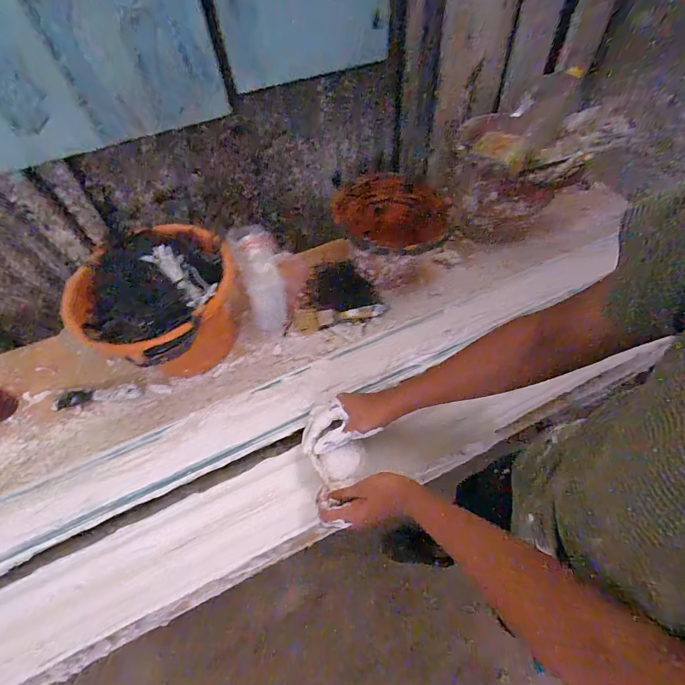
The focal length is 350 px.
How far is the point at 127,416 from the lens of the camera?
2.227 feet

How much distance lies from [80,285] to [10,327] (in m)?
0.96

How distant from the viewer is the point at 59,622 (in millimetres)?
465

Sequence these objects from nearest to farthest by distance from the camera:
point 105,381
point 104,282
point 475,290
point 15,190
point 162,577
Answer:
point 162,577 < point 104,282 < point 105,381 < point 475,290 < point 15,190

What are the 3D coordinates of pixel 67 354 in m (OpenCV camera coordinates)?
(-0.566, 0.025, 0.718)

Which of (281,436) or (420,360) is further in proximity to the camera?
(420,360)

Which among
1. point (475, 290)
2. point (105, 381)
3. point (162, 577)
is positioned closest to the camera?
point (162, 577)

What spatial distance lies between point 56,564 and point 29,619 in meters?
0.06

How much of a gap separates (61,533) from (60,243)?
35.86 inches

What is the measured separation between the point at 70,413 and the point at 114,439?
4.33 inches

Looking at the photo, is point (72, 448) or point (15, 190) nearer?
point (72, 448)

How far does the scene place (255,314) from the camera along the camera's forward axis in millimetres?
773

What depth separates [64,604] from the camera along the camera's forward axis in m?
0.48

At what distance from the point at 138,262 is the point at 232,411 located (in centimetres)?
30.8

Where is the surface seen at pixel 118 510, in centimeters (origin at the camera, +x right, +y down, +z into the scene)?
(-34.8, 26.1, 54.1)

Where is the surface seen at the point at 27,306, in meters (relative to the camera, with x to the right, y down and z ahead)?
(-1.077, -0.124, 1.193)

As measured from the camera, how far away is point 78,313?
1.893 feet

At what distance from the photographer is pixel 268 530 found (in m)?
0.53

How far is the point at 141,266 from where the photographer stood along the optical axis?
0.61 metres

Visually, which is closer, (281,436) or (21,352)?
(281,436)

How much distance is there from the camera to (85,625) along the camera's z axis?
0.46 m

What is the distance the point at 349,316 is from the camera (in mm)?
773

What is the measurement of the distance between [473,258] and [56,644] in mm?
1012
